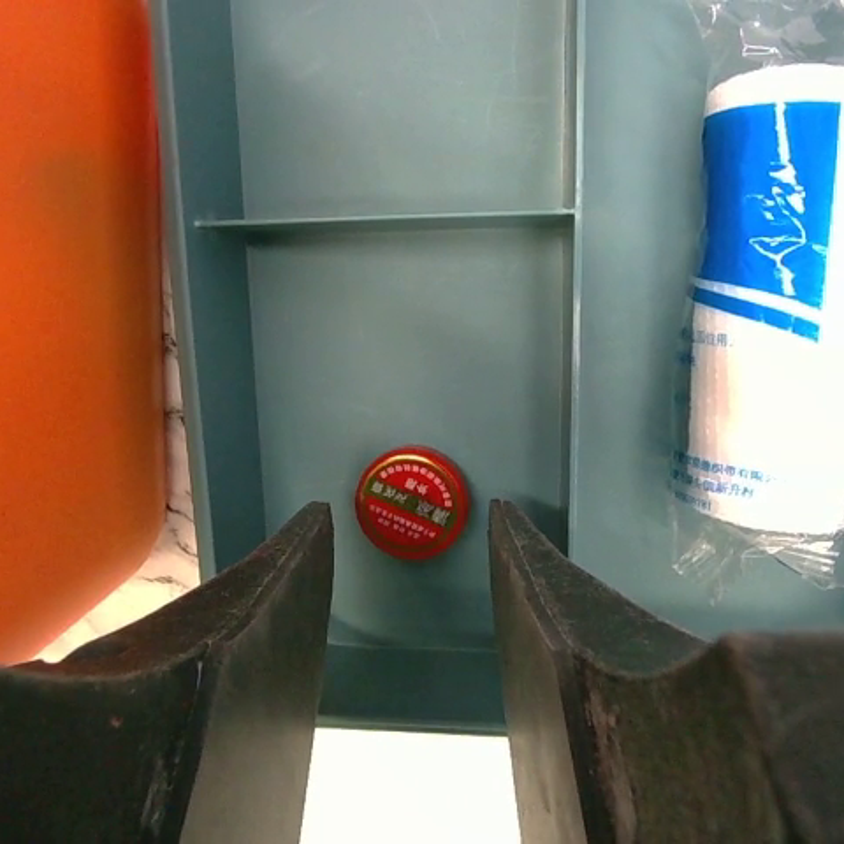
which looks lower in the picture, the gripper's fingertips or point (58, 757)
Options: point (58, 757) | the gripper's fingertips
point (58, 757)
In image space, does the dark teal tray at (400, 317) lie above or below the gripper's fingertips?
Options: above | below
above
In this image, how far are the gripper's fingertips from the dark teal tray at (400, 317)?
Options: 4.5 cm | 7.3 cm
4.5 cm
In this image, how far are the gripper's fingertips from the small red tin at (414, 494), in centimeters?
1.0 cm
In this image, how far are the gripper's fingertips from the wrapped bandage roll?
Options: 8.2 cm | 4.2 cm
8.2 cm
